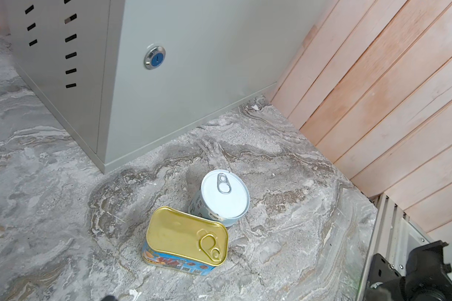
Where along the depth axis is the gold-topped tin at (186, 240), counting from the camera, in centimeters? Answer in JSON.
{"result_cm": 30.2}

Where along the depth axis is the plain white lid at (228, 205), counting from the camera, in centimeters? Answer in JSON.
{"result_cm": 34.6}

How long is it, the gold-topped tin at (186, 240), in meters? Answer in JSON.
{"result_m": 0.100}

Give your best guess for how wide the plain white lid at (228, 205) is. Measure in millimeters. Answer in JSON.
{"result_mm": 73}

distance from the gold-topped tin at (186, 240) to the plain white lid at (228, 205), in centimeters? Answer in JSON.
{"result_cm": 7.3}

